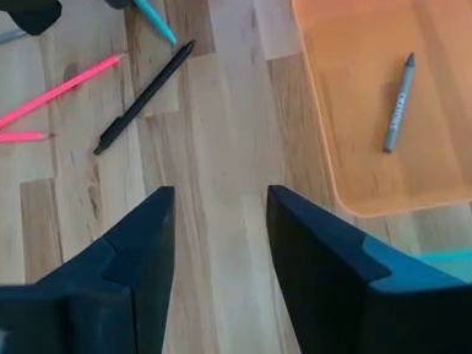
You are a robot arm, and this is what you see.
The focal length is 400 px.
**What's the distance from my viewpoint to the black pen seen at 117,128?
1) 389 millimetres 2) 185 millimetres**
1

